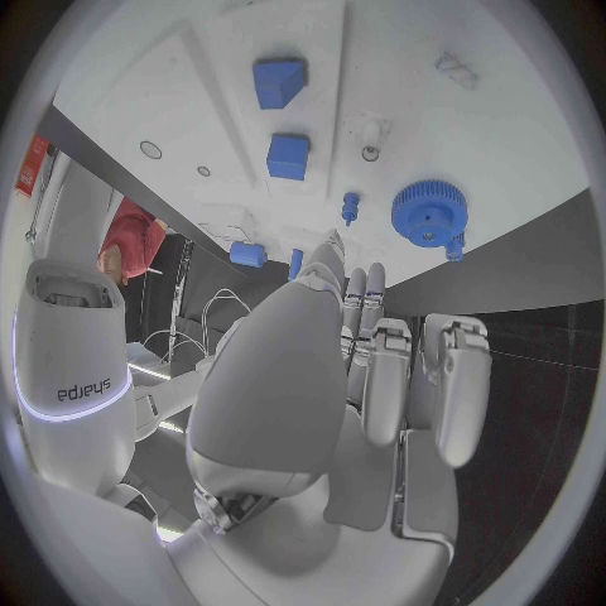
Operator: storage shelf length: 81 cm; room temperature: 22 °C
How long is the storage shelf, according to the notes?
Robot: The storage shelf is 81 cm long.
Operator: So is the gear seen at (431, 211) further from the camera than 40 mm, would you say? Format: JSON
Robot: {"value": true}
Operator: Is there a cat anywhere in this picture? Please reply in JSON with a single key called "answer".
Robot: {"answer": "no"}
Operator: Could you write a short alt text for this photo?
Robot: A grey robotic hand reaches toward blue parts on a pale work surface, seen through a fisheye lens.
Operator: I'm trying to tell which is farther from the camera, pixel (196, 275) or pixel (376, 169). Format: JSON
Robot: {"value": "pixel (196, 275)"}
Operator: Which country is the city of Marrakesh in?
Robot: Marrakesh is in Morocco.
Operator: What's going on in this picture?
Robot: A robot hand is held near a light-coloured surface with several blue pieces on it, while a person in a red top is visible in the background.
